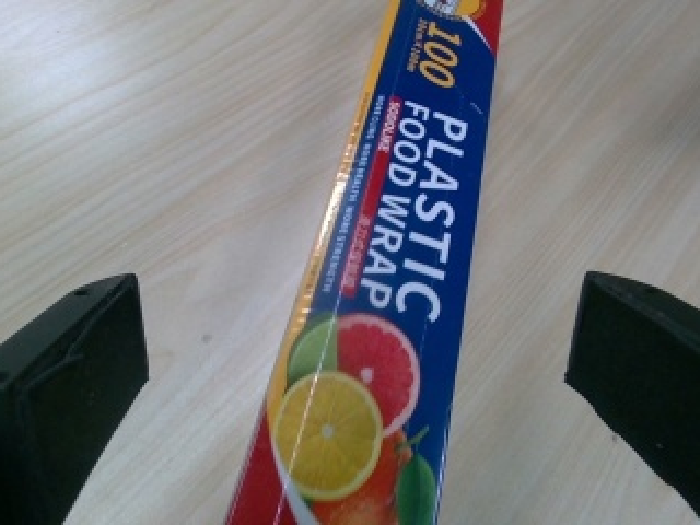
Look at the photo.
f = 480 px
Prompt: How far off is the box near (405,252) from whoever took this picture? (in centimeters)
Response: 15.3

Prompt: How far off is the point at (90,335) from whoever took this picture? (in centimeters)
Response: 7.1

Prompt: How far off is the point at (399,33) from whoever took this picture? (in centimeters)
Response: 19.7

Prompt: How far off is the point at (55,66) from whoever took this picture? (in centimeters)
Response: 22.7

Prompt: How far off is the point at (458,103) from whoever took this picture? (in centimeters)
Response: 18.7

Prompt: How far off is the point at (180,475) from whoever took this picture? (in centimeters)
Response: 15.8

